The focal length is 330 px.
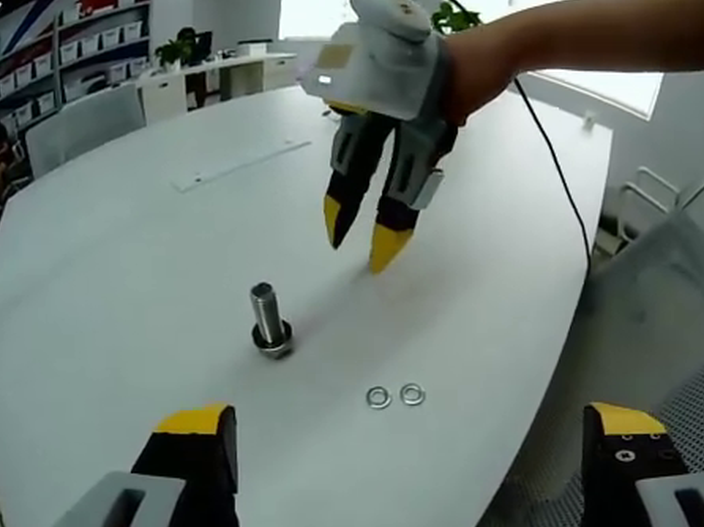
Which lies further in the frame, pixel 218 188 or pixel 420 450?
pixel 218 188

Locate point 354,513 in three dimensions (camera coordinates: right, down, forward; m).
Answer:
(-0.004, 0.160, 0.172)

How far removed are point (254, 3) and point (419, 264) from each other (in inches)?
194.53

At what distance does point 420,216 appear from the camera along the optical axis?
449 millimetres

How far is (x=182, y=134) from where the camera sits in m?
0.747

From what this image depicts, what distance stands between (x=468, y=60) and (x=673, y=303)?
0.944 feet

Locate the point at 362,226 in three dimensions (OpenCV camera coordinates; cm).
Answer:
(1.3, -4.7, 42.3)

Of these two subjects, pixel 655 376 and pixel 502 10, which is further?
pixel 502 10

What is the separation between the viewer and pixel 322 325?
29.7 centimetres

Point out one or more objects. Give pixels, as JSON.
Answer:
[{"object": "mesh chair", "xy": [666, 321]}]

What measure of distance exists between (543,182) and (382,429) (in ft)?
1.972

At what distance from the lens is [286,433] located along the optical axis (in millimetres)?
217

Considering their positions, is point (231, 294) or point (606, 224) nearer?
point (231, 294)

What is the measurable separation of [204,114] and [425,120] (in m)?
0.962

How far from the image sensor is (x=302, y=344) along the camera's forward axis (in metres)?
0.280

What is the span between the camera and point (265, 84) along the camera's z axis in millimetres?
2689

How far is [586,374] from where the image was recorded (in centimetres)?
25.0

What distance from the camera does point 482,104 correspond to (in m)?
0.202
